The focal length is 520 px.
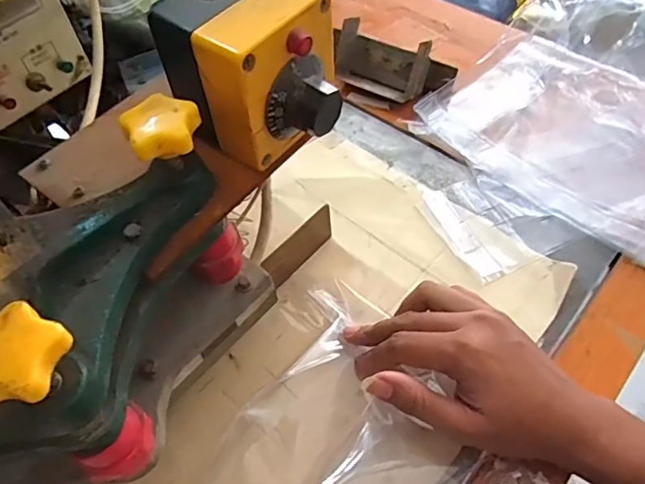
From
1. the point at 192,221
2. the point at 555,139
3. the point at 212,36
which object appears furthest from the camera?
the point at 555,139

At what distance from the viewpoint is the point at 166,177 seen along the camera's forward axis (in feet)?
0.87

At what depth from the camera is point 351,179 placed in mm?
496

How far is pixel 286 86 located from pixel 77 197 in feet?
0.44

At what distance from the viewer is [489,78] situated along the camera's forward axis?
59.3cm

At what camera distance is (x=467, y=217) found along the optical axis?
46.7 centimetres

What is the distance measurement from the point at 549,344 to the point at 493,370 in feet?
0.38

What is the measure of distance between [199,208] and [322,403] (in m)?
0.19

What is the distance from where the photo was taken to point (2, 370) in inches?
6.73

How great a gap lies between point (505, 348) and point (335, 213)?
20.8 cm

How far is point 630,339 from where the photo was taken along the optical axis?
0.40m

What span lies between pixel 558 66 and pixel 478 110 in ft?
0.38

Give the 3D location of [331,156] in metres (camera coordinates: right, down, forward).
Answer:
(0.009, -0.086, 0.521)

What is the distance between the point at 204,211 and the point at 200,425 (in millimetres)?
177

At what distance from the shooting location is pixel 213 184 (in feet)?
0.93

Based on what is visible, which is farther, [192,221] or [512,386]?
[512,386]

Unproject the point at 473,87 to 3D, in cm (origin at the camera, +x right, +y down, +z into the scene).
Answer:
(16.9, -17.3, 58.6)

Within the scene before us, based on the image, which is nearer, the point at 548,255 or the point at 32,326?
the point at 32,326

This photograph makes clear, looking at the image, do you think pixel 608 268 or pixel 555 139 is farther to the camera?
pixel 555 139

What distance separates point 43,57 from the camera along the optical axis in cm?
44.0

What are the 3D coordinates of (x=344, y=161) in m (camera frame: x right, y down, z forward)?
(0.022, -0.080, 0.515)

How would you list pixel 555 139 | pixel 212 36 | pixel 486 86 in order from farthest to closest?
pixel 486 86 > pixel 555 139 > pixel 212 36

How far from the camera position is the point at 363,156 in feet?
1.70
